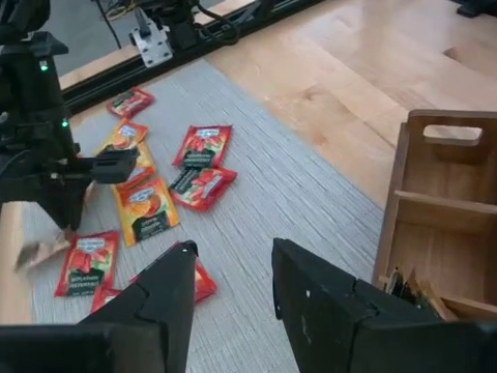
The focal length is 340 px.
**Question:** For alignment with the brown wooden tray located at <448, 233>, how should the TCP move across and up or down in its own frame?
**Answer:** right: 0.195 m, down: 0.072 m

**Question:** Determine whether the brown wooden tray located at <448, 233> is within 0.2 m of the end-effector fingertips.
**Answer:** no

